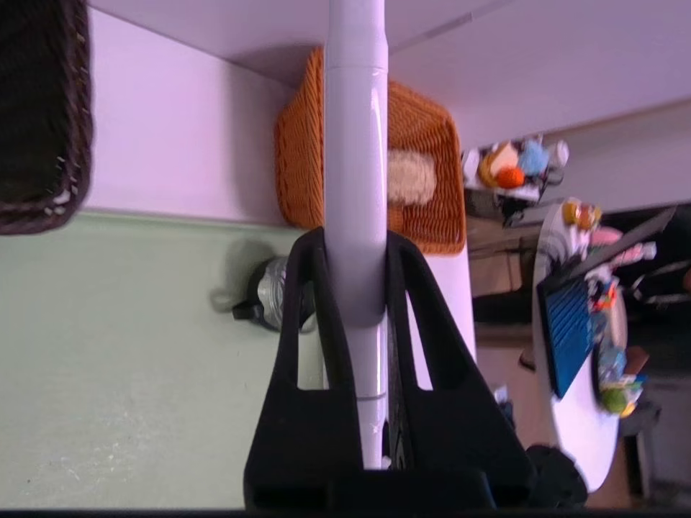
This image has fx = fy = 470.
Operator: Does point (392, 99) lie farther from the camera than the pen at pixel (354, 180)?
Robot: Yes.
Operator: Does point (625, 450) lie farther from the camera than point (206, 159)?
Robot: Yes.
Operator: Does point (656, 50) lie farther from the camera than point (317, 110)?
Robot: Yes.
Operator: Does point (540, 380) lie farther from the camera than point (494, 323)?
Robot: No.
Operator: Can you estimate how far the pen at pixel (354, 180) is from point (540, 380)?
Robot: 44.7 inches.
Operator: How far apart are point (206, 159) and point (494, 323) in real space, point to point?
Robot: 47.9 inches.
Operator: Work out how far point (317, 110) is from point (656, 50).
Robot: 14.0 inches.
